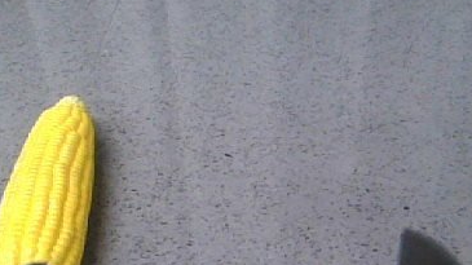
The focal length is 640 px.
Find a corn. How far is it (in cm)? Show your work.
Pixel: (39, 228)
Edge pixels: (5, 189), (90, 206)
Span in pixels = sqrt((90 - 5)^2 + (206 - 189)^2) = 87 px
True span ≈ 4.9 cm
Distance = focal length * true span / span in pixels = 640 * 4.9 / 87 = 36.0 cm
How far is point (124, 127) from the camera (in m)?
0.485
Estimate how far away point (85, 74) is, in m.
0.552
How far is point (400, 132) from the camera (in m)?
0.464
